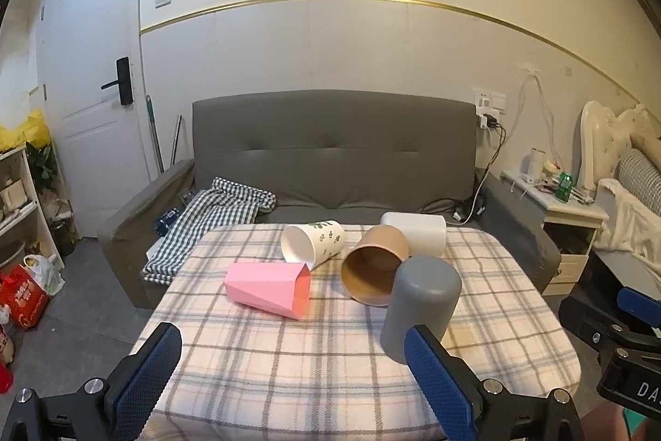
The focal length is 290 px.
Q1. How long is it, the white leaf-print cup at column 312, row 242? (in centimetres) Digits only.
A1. 9.8

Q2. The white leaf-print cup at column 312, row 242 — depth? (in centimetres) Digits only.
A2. 38.3

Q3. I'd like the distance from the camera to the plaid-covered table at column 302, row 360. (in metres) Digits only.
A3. 0.287

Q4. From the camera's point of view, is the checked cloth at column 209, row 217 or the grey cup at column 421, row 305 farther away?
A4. checked cloth

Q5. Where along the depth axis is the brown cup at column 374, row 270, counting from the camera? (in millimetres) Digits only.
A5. 412

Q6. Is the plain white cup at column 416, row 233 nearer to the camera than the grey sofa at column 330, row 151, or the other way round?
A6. plain white cup

